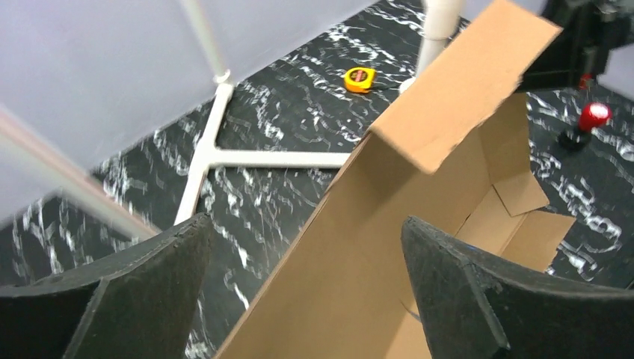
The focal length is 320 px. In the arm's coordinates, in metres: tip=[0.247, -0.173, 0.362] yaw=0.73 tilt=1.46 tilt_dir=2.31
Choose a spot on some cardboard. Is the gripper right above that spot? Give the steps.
Cardboard: at (342, 283)
Where the gripper would land: (325, 309)
Error right in the picture: about 0.017 m
Error up in the picture: about 0.025 m
Picture right, in the arm's axes = (cos(yaw), sin(yaw)) = (cos(0.73), sin(0.73)) = (0.745, 0.667)
Picture up, in the arm's axes = (-sin(yaw), cos(yaw)) = (-0.667, 0.745)
Move = error right * picture right + error up * picture up = 0.017 * (0.745, 0.667) + 0.025 * (-0.667, 0.745) = (-0.004, 0.030) m
New position = tip + move = (0.247, -0.173) + (-0.004, 0.030) = (0.243, -0.143) m
Distance to move = sqrt((-0.004)^2 + 0.030^2) = 0.030 m
Lined up (within 0.02 m)? 0.030 >= 0.02, so no
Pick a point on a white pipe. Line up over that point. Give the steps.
White pipe: at (38, 157)
Where the gripper would land: (325, 309)
Error right in the picture: about -0.240 m
Error up in the picture: about 0.102 m
Picture right, in the arm's axes = (cos(yaw), sin(yaw)) = (cos(0.73), sin(0.73)) = (0.745, 0.667)
Picture up, in the arm's axes = (-sin(yaw), cos(yaw)) = (-0.667, 0.745)
Move = error right * picture right + error up * picture up = -0.240 * (0.745, 0.667) + 0.102 * (-0.667, 0.745) = (-0.247, -0.084) m
New position = tip + move = (0.247, -0.173) + (-0.247, -0.084) = (0.000, -0.257) m
Distance to move = sqrt((-0.247)^2 + (-0.084)^2) = 0.261 m
Already lined up (within 0.02 m)? 0.261 >= 0.02, so no
